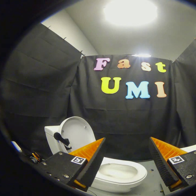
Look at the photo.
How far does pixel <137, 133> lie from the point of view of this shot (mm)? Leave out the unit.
1020
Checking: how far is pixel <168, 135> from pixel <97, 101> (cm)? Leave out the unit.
119.5
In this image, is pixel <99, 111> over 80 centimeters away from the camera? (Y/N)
Y
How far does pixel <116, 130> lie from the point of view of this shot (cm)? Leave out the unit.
111.0
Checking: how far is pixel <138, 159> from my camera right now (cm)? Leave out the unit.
86.0
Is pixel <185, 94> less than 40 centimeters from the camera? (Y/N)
N
